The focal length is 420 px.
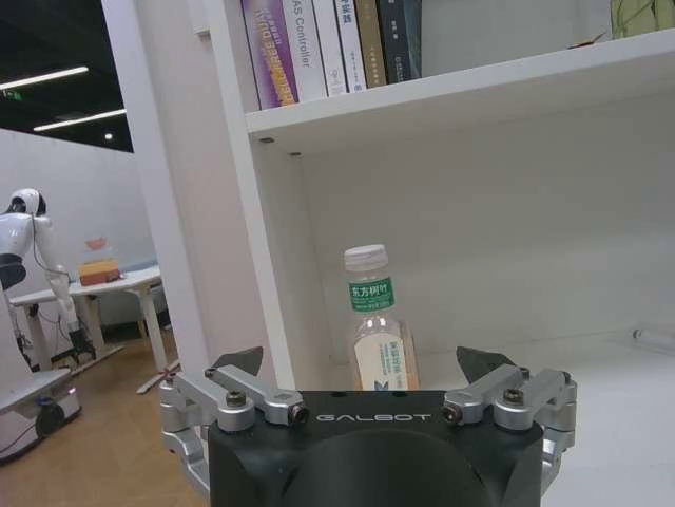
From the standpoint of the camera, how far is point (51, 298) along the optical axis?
2.727 m

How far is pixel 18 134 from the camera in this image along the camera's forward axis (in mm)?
3581

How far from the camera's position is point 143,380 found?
111.98 inches

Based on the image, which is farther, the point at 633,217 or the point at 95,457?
the point at 95,457

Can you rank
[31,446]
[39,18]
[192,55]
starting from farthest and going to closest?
[39,18] → [31,446] → [192,55]

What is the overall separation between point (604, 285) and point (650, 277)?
63 millimetres

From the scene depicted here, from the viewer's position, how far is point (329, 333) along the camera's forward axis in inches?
25.80

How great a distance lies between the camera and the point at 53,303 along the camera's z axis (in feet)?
10.773

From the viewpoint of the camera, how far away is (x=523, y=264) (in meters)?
0.614

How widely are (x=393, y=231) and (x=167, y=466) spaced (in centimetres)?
169.9

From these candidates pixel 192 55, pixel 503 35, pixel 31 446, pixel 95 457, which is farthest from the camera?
pixel 31 446

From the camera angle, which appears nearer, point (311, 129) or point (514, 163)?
point (311, 129)

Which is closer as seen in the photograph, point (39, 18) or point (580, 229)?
point (580, 229)

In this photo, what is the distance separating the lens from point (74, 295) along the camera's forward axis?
8.900 feet

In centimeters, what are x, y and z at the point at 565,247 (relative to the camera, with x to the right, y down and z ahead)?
(33.2, -1.8, 60.4)

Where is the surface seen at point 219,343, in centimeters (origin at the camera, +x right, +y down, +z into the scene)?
(-19.8, 14.0, 69.0)

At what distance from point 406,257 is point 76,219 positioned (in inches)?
169.08

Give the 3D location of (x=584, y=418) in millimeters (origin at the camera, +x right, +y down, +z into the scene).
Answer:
(247, 160, 415)

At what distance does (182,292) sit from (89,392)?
2704 millimetres

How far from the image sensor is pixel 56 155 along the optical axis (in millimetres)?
3948

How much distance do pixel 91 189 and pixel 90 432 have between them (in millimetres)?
2901

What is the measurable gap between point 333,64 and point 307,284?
0.269 metres

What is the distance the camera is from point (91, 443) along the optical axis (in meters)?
2.098
